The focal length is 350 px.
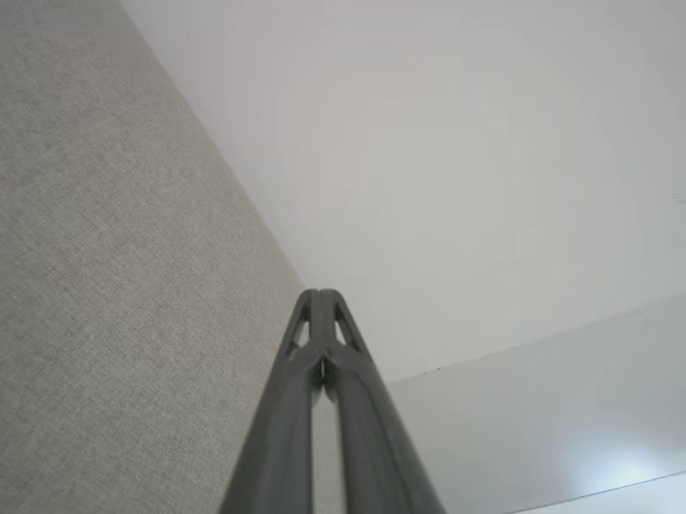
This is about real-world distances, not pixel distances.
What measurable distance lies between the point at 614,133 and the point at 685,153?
12.9 cm

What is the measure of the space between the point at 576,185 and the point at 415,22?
1.243ft

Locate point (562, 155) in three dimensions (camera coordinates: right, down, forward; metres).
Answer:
(0.353, -0.164, 0.577)

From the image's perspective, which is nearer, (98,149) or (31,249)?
(31,249)

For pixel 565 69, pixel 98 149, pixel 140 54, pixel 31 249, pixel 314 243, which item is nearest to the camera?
pixel 31 249

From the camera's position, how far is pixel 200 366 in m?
0.238

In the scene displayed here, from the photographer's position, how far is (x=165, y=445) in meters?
0.195

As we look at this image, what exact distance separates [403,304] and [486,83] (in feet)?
1.456

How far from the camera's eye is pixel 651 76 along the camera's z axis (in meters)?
0.500

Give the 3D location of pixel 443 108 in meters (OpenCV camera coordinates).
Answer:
(0.154, -0.227, 0.543)

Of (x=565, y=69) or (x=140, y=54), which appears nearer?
(x=140, y=54)

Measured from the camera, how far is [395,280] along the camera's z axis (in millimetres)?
736

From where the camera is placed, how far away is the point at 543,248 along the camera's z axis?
2.248 feet

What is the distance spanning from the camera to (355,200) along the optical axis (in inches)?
25.08

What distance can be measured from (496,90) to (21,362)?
23.82 inches

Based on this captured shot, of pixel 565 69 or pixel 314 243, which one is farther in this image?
pixel 314 243

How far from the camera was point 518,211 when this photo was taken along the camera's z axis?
0.641m

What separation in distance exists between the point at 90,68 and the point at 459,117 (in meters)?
0.484

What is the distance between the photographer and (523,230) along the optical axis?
2.178ft

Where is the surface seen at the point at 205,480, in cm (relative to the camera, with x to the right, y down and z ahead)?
(-8.3, 13.6, 21.1)

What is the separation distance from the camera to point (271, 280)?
392 mm

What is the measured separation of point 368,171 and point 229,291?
0.380 m

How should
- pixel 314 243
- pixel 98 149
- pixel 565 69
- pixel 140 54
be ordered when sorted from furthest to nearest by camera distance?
1. pixel 314 243
2. pixel 565 69
3. pixel 140 54
4. pixel 98 149
